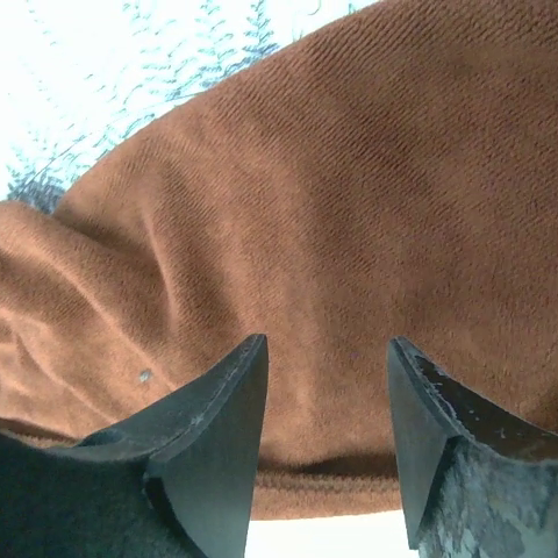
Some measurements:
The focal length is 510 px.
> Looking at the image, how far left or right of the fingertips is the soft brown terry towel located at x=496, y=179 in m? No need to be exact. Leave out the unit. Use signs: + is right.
0.05
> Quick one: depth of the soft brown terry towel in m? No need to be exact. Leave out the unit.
0.13
